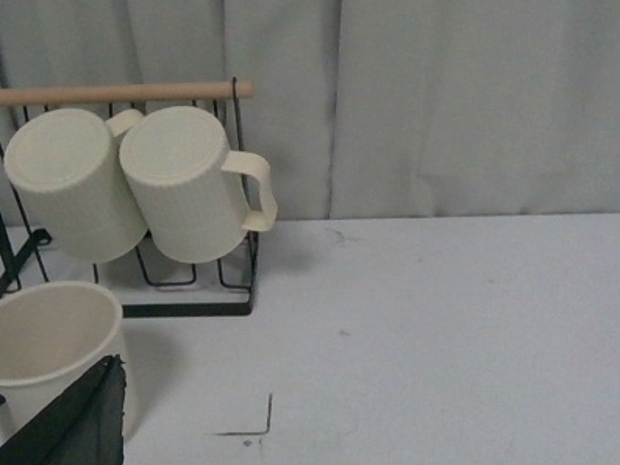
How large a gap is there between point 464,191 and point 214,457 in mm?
359

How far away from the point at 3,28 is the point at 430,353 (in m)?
0.444

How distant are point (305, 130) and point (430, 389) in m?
0.253

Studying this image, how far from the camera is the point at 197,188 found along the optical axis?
415mm

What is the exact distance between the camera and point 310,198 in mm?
618

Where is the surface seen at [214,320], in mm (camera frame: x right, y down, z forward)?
(-78, 72, 507)

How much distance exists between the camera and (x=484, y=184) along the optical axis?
24.06 inches

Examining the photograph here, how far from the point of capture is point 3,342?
39.2 centimetres

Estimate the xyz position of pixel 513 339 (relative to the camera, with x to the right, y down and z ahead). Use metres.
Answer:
(0.158, 0.083, 0.487)

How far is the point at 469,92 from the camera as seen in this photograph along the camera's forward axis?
542 millimetres

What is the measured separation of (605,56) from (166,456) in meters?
0.465

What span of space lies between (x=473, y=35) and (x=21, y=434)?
50.0 cm

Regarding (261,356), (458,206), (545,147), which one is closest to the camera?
(261,356)

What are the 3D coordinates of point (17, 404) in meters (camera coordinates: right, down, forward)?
(-0.161, 0.095, 0.341)

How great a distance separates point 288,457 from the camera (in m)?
0.395

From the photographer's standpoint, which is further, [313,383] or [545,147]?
[545,147]

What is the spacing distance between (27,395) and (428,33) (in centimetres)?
39.3

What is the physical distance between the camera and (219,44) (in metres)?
0.507

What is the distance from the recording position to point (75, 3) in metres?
0.484

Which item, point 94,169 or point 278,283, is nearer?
point 94,169

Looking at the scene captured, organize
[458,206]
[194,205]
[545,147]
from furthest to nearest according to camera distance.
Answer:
[458,206] → [545,147] → [194,205]

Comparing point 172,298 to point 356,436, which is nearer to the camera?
point 356,436

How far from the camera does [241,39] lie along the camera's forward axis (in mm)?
498
